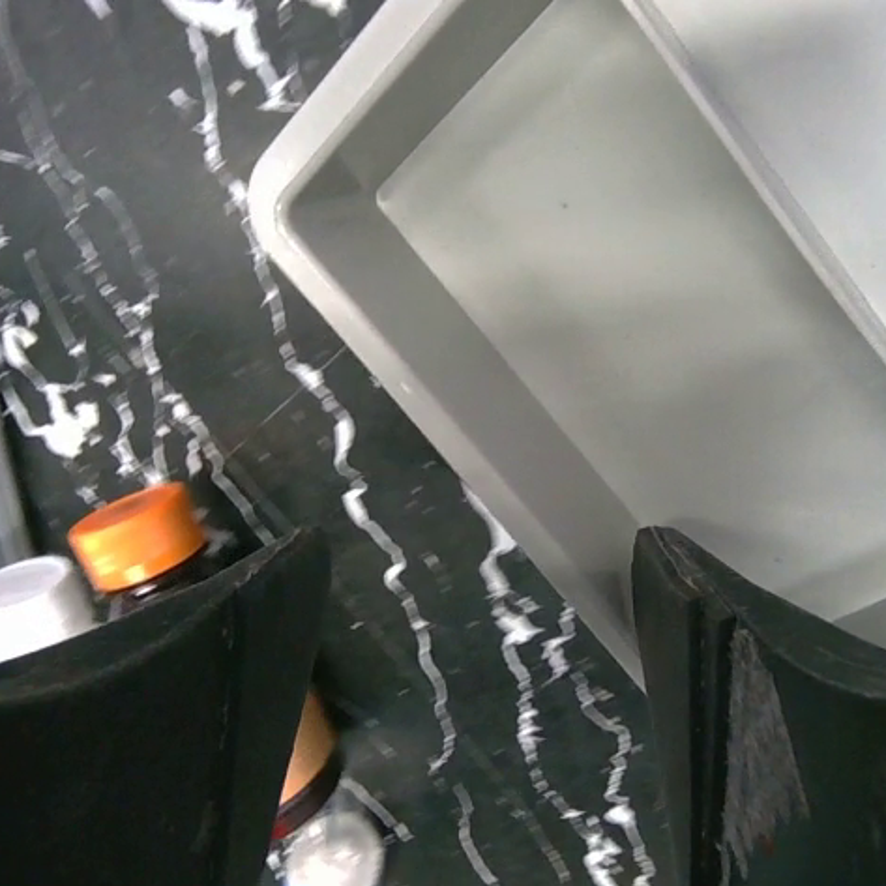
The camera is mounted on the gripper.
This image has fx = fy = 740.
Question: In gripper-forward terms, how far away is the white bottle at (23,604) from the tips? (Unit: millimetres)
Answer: 19 mm

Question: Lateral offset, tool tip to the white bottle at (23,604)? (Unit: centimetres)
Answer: 13.1 cm left

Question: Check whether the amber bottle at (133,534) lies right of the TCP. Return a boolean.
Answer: false

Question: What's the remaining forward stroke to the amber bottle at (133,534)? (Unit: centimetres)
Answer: 1.9 cm

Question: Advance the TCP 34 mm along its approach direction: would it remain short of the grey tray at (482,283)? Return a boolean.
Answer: true

